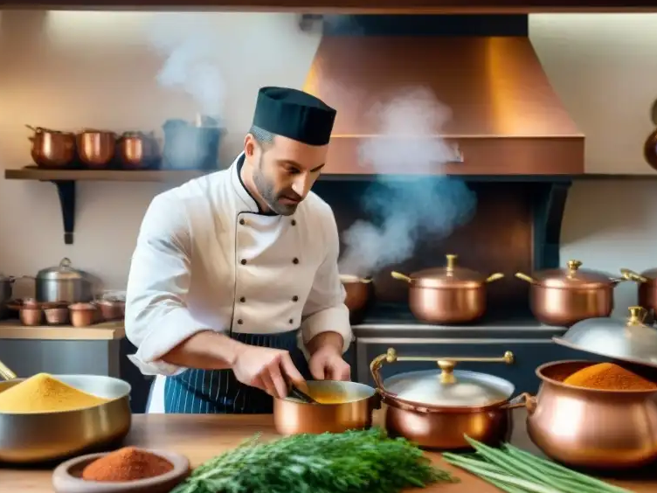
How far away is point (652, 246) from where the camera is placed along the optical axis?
14.0 ft

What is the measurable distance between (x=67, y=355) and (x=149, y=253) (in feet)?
6.14

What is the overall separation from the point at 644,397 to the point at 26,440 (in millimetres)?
1275

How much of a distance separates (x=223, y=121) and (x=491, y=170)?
155 centimetres

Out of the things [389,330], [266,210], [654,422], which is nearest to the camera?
[654,422]

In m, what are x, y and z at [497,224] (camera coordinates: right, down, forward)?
(0.93, -0.12, 4.24)

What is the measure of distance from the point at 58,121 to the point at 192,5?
2246mm

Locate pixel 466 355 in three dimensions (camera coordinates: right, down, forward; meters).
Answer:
(0.64, 0.50, 3.60)

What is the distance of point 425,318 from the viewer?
3.70 metres

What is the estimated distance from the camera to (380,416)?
2073mm

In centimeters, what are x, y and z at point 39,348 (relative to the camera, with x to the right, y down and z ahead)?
(-137, 48, 379)

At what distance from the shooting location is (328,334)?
2396 millimetres

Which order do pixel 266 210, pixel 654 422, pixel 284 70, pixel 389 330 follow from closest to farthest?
pixel 654 422 → pixel 266 210 → pixel 389 330 → pixel 284 70

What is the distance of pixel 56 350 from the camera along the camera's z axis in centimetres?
378

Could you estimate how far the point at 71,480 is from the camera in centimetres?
153

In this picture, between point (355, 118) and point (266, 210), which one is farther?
point (355, 118)

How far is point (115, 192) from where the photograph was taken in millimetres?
4396

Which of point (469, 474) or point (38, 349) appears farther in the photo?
point (38, 349)

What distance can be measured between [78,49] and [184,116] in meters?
0.70

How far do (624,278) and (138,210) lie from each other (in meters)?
2.59

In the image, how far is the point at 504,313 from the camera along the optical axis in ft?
13.3

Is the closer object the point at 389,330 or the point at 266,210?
the point at 266,210

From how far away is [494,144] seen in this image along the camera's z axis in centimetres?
358
